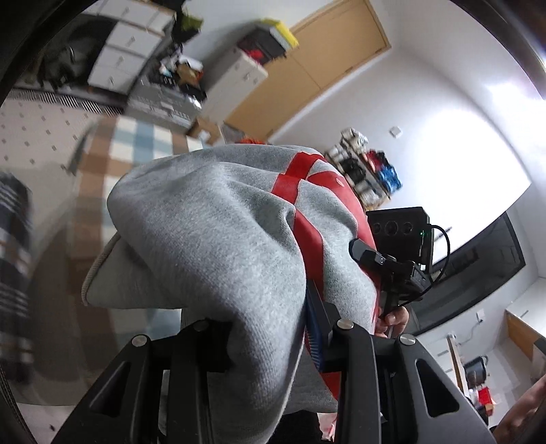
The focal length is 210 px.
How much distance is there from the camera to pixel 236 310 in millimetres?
72

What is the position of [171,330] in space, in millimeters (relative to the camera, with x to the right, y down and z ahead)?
(-134, 134, 230)

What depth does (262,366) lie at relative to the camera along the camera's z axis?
6.8cm

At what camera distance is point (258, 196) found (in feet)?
0.359

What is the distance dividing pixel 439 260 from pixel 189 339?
1729mm

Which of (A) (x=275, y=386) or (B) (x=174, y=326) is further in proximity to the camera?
(B) (x=174, y=326)

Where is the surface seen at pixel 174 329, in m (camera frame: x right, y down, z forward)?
(-0.131, 0.133, 0.233)

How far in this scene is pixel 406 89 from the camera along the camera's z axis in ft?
3.894

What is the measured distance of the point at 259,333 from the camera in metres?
0.072

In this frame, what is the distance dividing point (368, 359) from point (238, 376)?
0.051 metres

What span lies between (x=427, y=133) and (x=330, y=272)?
5.798 ft

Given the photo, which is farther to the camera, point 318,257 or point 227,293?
point 318,257

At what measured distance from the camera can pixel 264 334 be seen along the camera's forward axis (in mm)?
73

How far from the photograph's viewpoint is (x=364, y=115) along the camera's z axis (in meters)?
1.441

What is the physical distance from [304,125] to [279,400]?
2051 mm

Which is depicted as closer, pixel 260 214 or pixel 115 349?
pixel 260 214

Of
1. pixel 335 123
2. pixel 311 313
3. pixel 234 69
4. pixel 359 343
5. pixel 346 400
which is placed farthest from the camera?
pixel 335 123

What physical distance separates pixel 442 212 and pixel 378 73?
1351mm

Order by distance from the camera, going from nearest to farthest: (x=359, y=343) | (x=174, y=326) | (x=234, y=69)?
(x=359, y=343) < (x=174, y=326) < (x=234, y=69)

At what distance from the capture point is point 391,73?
122.7cm

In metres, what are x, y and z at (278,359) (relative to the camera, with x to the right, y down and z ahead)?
(0.003, 0.053, 0.074)

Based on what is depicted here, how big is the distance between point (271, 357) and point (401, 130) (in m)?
1.807

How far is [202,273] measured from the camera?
0.076 m
